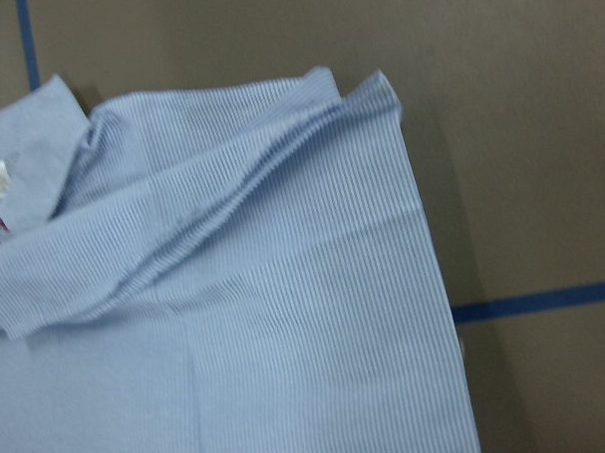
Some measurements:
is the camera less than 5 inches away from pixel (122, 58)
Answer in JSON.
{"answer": false}
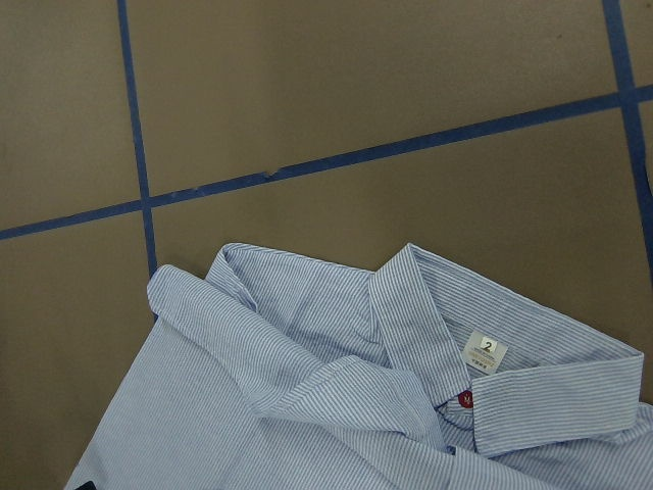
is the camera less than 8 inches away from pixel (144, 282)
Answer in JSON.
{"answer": false}
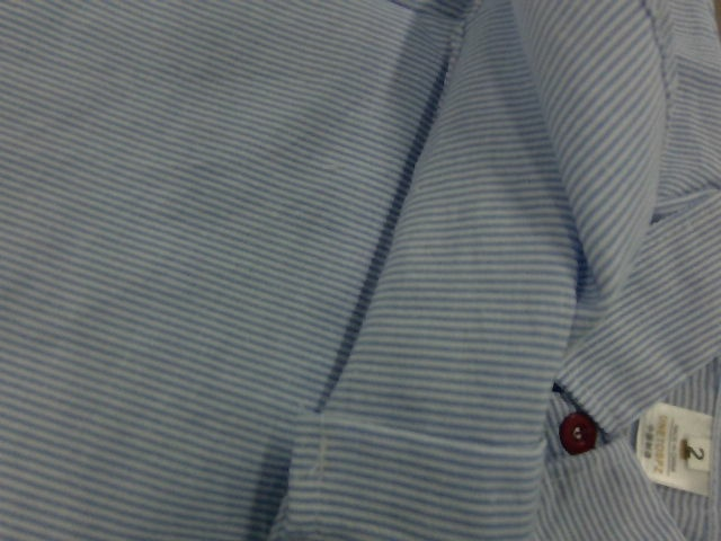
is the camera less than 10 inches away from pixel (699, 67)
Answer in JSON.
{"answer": true}
